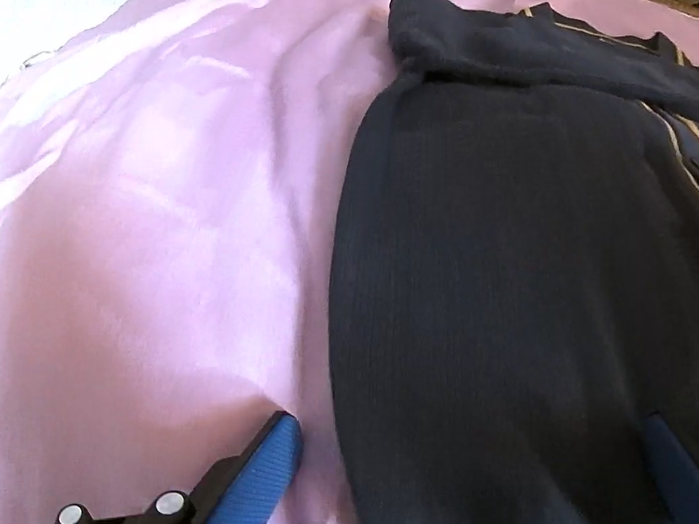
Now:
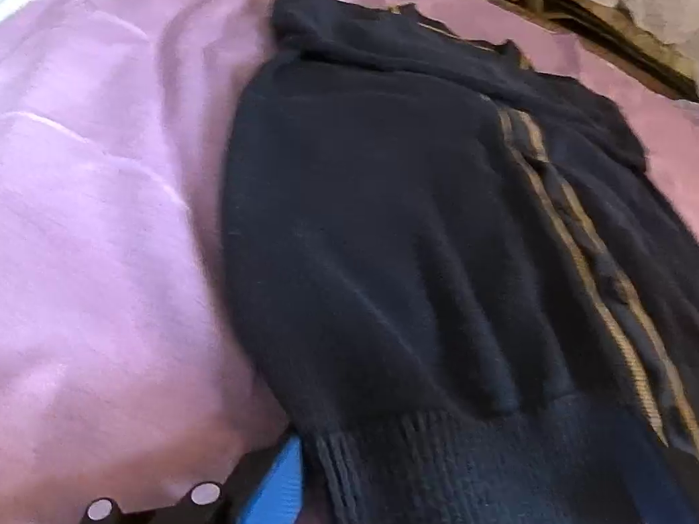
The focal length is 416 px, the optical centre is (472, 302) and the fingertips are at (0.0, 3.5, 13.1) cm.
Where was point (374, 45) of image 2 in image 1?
[507, 57]
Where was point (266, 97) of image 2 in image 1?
[386, 134]
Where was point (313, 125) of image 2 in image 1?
[444, 163]
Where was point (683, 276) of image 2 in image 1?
out of view
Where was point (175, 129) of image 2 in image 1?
[284, 183]
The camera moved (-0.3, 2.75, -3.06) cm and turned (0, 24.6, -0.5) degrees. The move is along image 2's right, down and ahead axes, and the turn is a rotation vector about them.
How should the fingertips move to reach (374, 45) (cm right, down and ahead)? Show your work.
Same point in image 1: (507, 57)
Lens distortion: too large to triangulate
Depth by eye ≈ 23.5 cm
Right of the camera ≈ -6.6 cm
Down from the camera ≈ -17.2 cm
From the fingertips = (right, down, depth) − fingertips = (-6.6, -17.2, 23.5) − (0.0, 3.5, 13.1) = (-6.6, -20.7, 10.4) cm
Would closing now pinch that exact spot? no
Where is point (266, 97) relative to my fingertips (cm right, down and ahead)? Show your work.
Same point in image 1: (386, 134)
Lens distortion: too large to triangulate
Depth by eye ≈ 16.3 cm
Right of the camera ≈ -9.8 cm
Down from the camera ≈ -9.8 cm
From the fingertips = (right, down, depth) − fingertips = (-9.8, -9.8, 16.3) − (0.0, 3.5, 13.1) = (-9.8, -13.3, 3.2) cm
Would closing now pinch that exact spot? no
